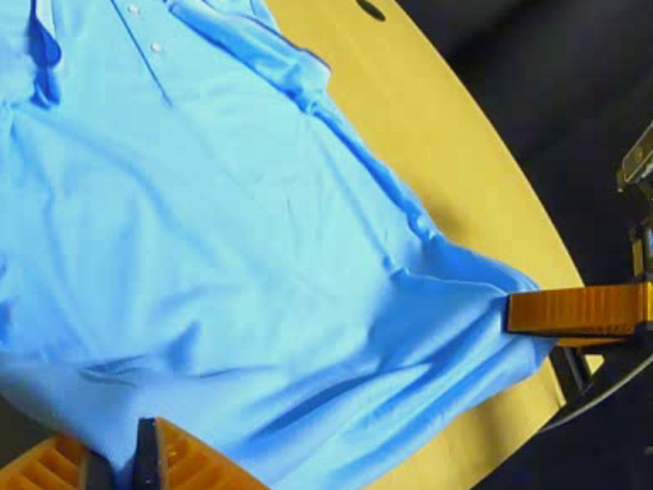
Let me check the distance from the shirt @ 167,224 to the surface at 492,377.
The distance from the shirt @ 167,224 to the surface at 492,377 is 20.5 centimeters.
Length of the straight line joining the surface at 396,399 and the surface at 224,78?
The Euclidean distance from the surface at 396,399 to the surface at 224,78 measures 29.4 centimeters.
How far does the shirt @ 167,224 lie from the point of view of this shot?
As far as I can tell, the shirt @ 167,224 is 28.6 centimeters from the camera.
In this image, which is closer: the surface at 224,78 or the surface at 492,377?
Checking the surface at 224,78 against the surface at 492,377, the one with less depth is the surface at 492,377.
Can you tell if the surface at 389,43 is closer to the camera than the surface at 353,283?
no
